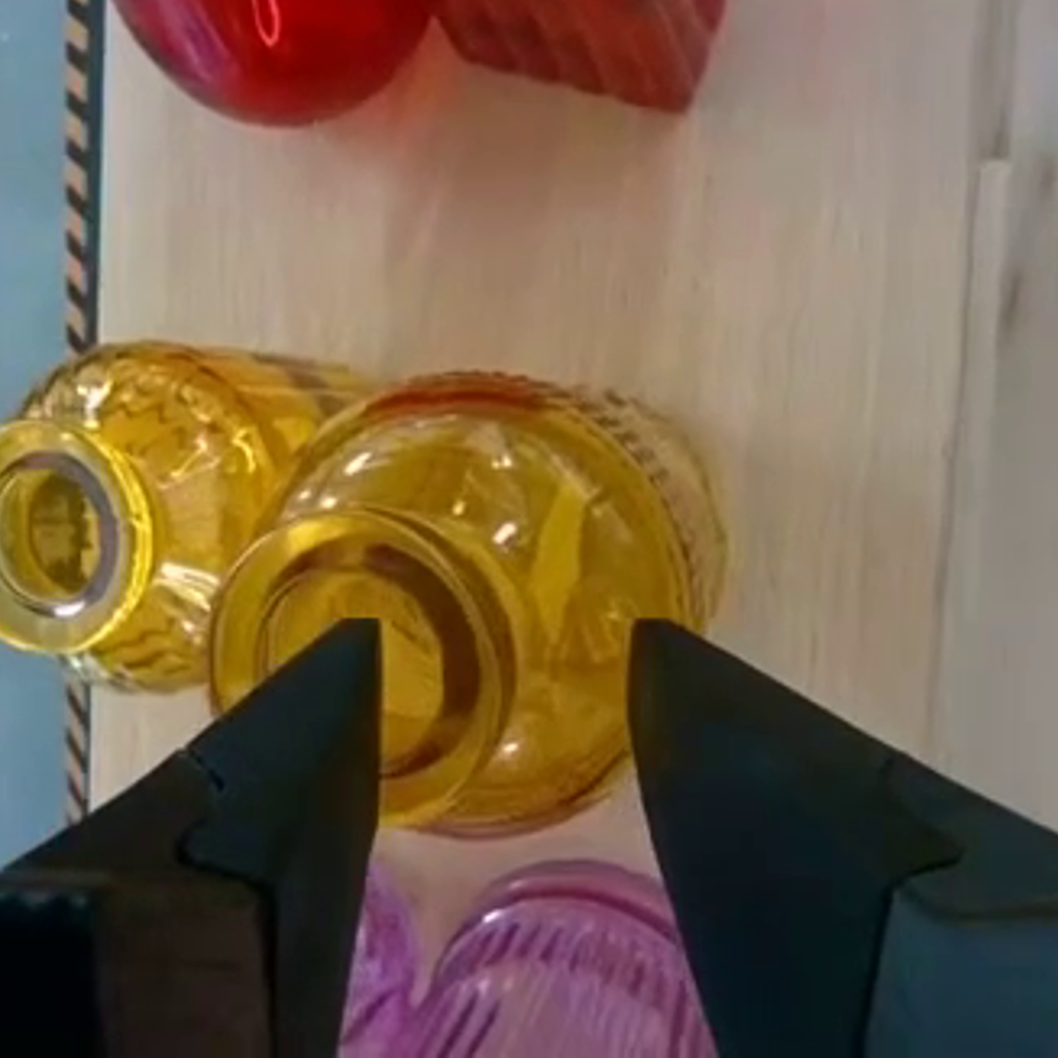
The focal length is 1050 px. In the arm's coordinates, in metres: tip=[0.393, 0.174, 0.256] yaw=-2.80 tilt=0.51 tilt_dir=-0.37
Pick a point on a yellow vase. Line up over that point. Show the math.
Yellow vase: at (111, 493)
Spot straight below the gripper: (575, 634)
Error right in the picture ≈ -0.070 m
Error up in the picture ≈ 0.016 m
Picture right, in the arm's axes = (cos(yaw), sin(yaw)) = (cos(-2.80), sin(-2.80)) = (-0.942, -0.335)
Picture up, in the arm's axes = (-sin(yaw), cos(yaw)) = (0.335, -0.942)
Move = error right * picture right + error up * picture up = -0.070 * (-0.942, -0.335) + 0.016 * (0.335, -0.942) = (0.071, 0.008) m
Target = tip + move = (0.393, 0.174) + (0.071, 0.008) = (0.464, 0.182) m
Distance to move = sqrt(0.071^2 + 0.008^2) = 0.071 m
Already lined up (within 0.02 m)? 0.071 >= 0.02, so no
